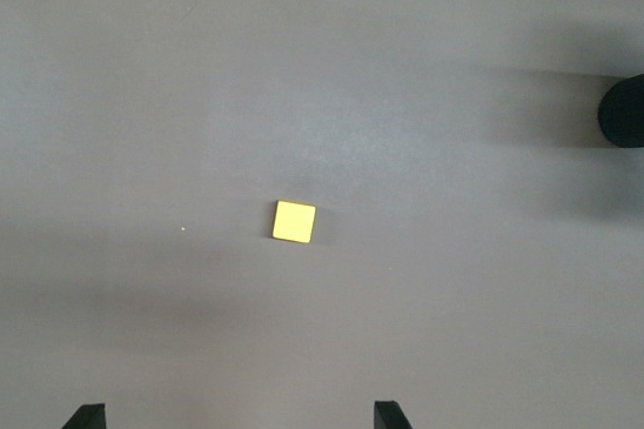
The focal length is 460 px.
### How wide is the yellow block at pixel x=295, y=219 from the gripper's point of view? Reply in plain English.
The physical width of the yellow block at pixel x=295, y=219 comes out to 0.051 m.

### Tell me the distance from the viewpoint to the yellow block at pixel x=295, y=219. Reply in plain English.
Measured from the camera, the yellow block at pixel x=295, y=219 is 0.603 m away.

